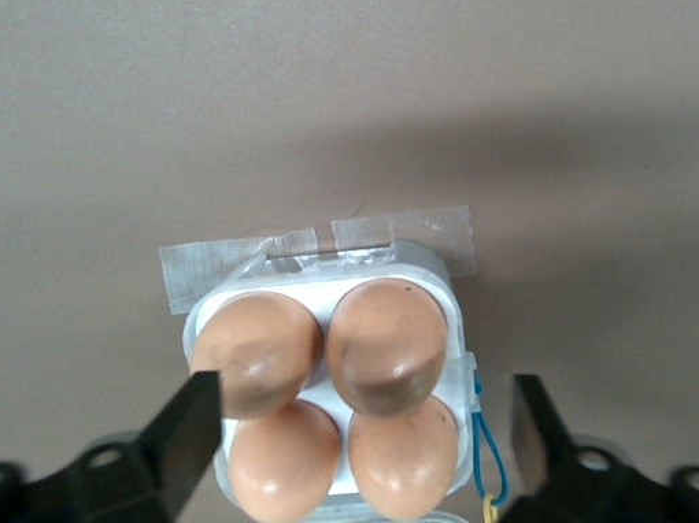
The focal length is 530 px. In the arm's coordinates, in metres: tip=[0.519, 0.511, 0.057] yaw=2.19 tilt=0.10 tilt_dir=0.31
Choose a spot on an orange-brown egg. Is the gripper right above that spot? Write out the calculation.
Orange-brown egg: pixel (285, 451)
Going straight down, the gripper lands at: (373, 372)
Error right in the image ≈ -0.033 m
Error up in the image ≈ -0.034 m
Image right, in the arm's axes = (cos(yaw), sin(yaw)) = (cos(2.19), sin(2.19)) = (-0.580, 0.814)
Image up, in the arm's axes = (-sin(yaw), cos(yaw)) = (-0.814, -0.580)
Move = error right * image right + error up * image up = -0.033 * (-0.580, 0.814) + (-0.034) * (-0.814, -0.580) = (0.047, -0.007) m
New position = tip + move = (0.519, 0.511) + (0.047, -0.007) = (0.566, 0.504) m
Length of the move = sqrt(0.047^2 + (-0.007)^2) = 0.048 m
Lined up (within 0.02 m)? 0.048 >= 0.02, so no
